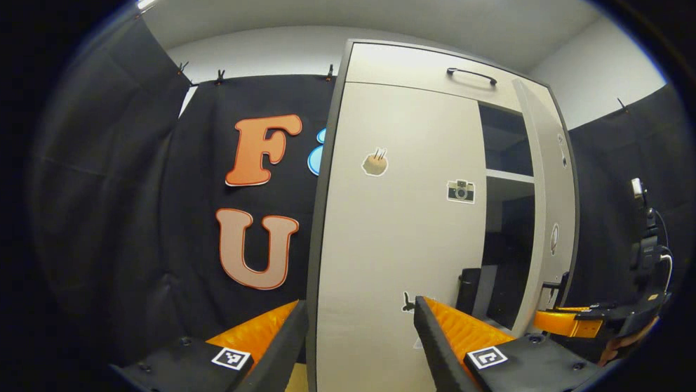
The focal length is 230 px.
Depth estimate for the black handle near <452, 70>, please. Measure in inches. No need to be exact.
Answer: 14 in
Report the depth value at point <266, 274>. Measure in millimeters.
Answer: 713 mm
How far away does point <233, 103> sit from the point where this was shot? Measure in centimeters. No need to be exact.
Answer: 80 cm
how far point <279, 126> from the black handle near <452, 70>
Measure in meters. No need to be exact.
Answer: 0.64 m
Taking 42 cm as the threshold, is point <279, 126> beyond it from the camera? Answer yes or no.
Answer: yes
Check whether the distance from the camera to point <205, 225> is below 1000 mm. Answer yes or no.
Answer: yes
